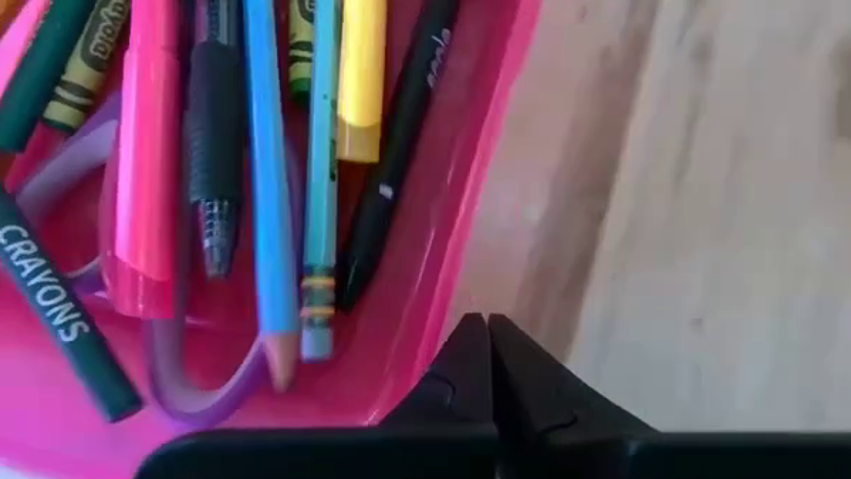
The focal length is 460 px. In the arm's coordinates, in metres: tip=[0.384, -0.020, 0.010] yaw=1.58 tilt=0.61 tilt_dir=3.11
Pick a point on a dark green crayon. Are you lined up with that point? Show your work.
Dark green crayon: pixel (57, 320)
Where the gripper would land if lowered vertically: (488, 343)
Gap right in the picture ≈ -0.096 m
Gap up in the picture ≈ 0.002 m
Picture right, in the arm's axes = (cos(yaw), sin(yaw)) = (cos(1.58), sin(1.58)) = (-0.009, 1.000)
Picture up, in the arm's axes = (-sin(yaw), cos(yaw)) = (-1.000, -0.009)
Move = gap right × picture right + gap up × picture up = -0.096 × (-0.009, 1.000) + 0.002 × (-1.000, -0.009) = (-0.001, -0.096) m
Target = tip + move = (0.384, -0.020) + (-0.001, -0.096) = (0.383, -0.116) m
Distance to move = √((-0.001)² + (-0.096)²) = 0.096 m
Lined up (within 0.02 m)? 0.096 ≥ 0.02, so no
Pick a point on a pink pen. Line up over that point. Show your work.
Pink pen: pixel (151, 158)
Where the gripper would land if lowered vertically: (488, 343)
Gap right in the picture ≈ -0.078 m
Gap up in the picture ≈ 0.038 m
Picture right, in the arm's axes = (cos(yaw), sin(yaw)) = (cos(1.58), sin(1.58)) = (-0.009, 1.000)
Picture up, in the arm's axes = (-sin(yaw), cos(yaw)) = (-1.000, -0.009)
Move = gap right × picture right + gap up × picture up = -0.078 × (-0.009, 1.000) + 0.038 × (-1.000, -0.009) = (-0.037, -0.078) m
Target = tip + move = (0.384, -0.020) + (-0.037, -0.078) = (0.347, -0.098) m
Distance to move = √((-0.037)² + (-0.078)²) = 0.086 m
Lined up already (within 0.02 m)? 0.086 ≥ 0.02, so no
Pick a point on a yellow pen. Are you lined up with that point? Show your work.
Yellow pen: pixel (364, 71)
Where the gripper would land if lowered vertically: (488, 343)
Gap right in the picture ≈ -0.031 m
Gap up in the picture ≈ 0.064 m
Picture right, in the arm's axes = (cos(yaw), sin(yaw)) = (cos(1.58), sin(1.58)) = (-0.009, 1.000)
Picture up, in the arm's axes = (-sin(yaw), cos(yaw)) = (-1.000, -0.009)
Move = gap right × picture right + gap up × picture up = -0.031 × (-0.009, 1.000) + 0.064 × (-1.000, -0.009) = (-0.064, -0.032) m
Target = tip + move = (0.384, -0.020) + (-0.064, -0.032) = (0.320, -0.052) m
Distance to move = √((-0.064)² + (-0.032)²) = 0.072 m
Lined up (within 0.02 m)? 0.072 ≥ 0.02, so no
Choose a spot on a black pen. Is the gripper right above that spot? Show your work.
Black pen: pixel (398, 158)
Where the gripper would land if lowered vertically: (488, 343)
Gap right in the picture ≈ -0.024 m
Gap up in the picture ≈ 0.047 m
Picture right, in the arm's axes = (cos(yaw), sin(yaw)) = (cos(1.58), sin(1.58)) = (-0.009, 1.000)
Picture up, in the arm's axes = (-sin(yaw), cos(yaw)) = (-1.000, -0.009)
Move = gap right × picture right + gap up × picture up = -0.024 × (-0.009, 1.000) + 0.047 × (-1.000, -0.009) = (-0.047, -0.024) m
Target = tip + move = (0.384, -0.020) + (-0.047, -0.024) = (0.337, -0.044) m
Distance to move = √((-0.047)² + (-0.024)²) = 0.053 m
Lined up (within 0.02 m)? 0.053 ≥ 0.02, so no
